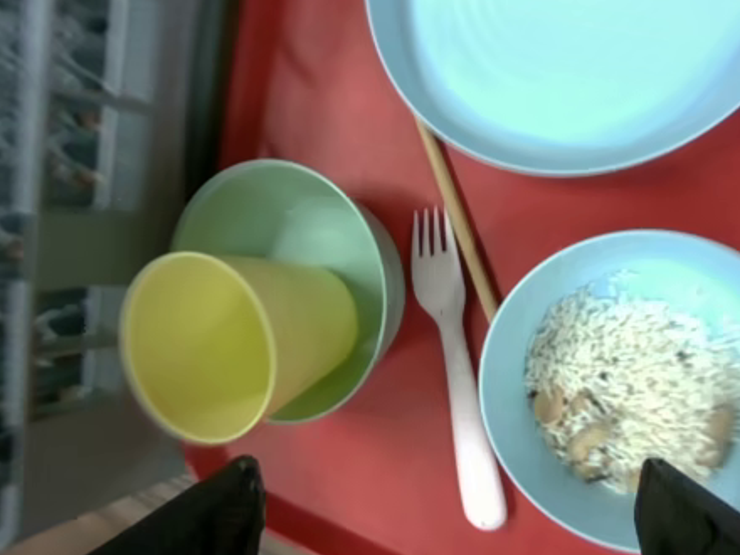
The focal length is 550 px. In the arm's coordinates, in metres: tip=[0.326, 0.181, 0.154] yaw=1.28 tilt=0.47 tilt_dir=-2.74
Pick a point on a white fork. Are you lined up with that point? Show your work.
White fork: pixel (438, 268)
Going straight down, the gripper lands at: (558, 339)
Gap right in the image ≈ -0.058 m
Gap up in the image ≈ 0.030 m
Image right, in the arm's axes = (cos(yaw), sin(yaw)) = (cos(1.28), sin(1.28)) = (0.287, 0.958)
Image up, in the arm's axes = (-sin(yaw), cos(yaw)) = (-0.958, 0.287)
Move = gap right · image right + gap up · image up = -0.058 · (0.287, 0.958) + 0.030 · (-0.958, 0.287) = (-0.045, -0.047) m
New position = tip + move = (0.326, 0.181) + (-0.045, -0.047) = (0.281, 0.134) m
Length of the move = √((-0.045)² + (-0.047)²) = 0.065 m
Lined up (within 0.02 m)? 0.065 ≥ 0.02, so no
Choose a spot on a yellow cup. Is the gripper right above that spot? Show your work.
Yellow cup: pixel (239, 323)
Going straight down, the gripper lands at: (558, 339)
Gap right in the image ≈ -0.138 m
Gap up in the image ≈ 0.006 m
Image right, in the arm's axes = (cos(yaw), sin(yaw)) = (cos(1.28), sin(1.28)) = (0.287, 0.958)
Image up, in the arm's axes = (-sin(yaw), cos(yaw)) = (-0.958, 0.287)
Move = gap right · image right + gap up · image up = -0.138 · (0.287, 0.958) + 0.006 · (-0.958, 0.287) = (-0.045, -0.130) m
New position = tip + move = (0.326, 0.181) + (-0.045, -0.130) = (0.281, 0.051) m
Length of the move = √((-0.045)² + (-0.130)²) = 0.138 m
Lined up (within 0.02 m)? 0.138 ≥ 0.02, so no
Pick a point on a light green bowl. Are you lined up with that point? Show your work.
Light green bowl: pixel (269, 211)
Going straight down, the gripper lands at: (558, 339)
Gap right in the image ≈ -0.143 m
Gap up in the image ≈ 0.059 m
Image right, in the arm's axes = (cos(yaw), sin(yaw)) = (cos(1.28), sin(1.28)) = (0.287, 0.958)
Image up, in the arm's axes = (-sin(yaw), cos(yaw)) = (-0.958, 0.287)
Move = gap right · image right + gap up · image up = -0.143 · (0.287, 0.958) + 0.059 · (-0.958, 0.287) = (-0.098, -0.120) m
New position = tip + move = (0.326, 0.181) + (-0.098, -0.120) = (0.228, 0.061) m
Length of the move = √((-0.098)² + (-0.120)²) = 0.155 m
Lined up (within 0.02 m)? 0.155 ≥ 0.02, so no
